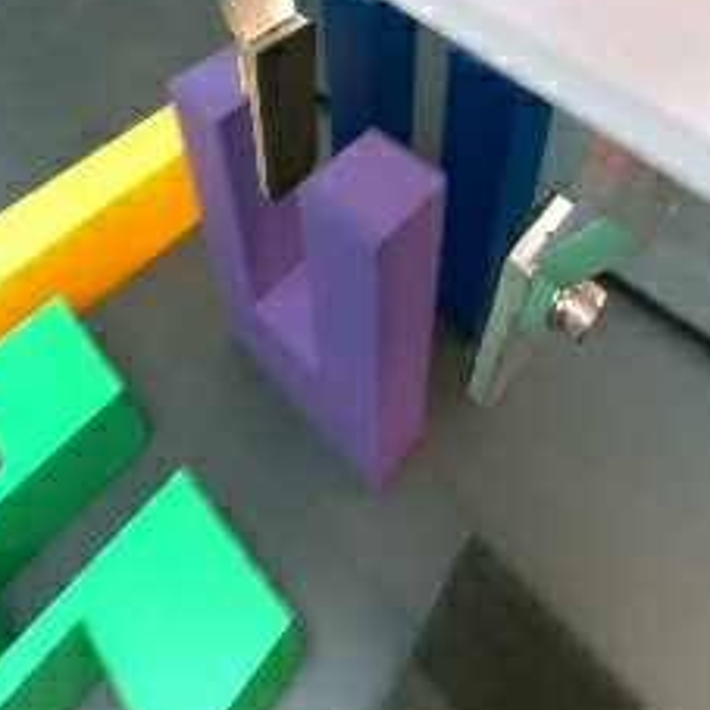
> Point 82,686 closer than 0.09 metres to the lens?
Nope
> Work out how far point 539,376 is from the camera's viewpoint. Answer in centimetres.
About 22.9 centimetres
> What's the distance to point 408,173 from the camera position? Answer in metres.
About 0.140 metres
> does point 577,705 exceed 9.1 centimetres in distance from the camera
Yep
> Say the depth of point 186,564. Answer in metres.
About 0.158 metres
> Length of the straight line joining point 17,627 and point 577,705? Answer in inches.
About 7.6 inches
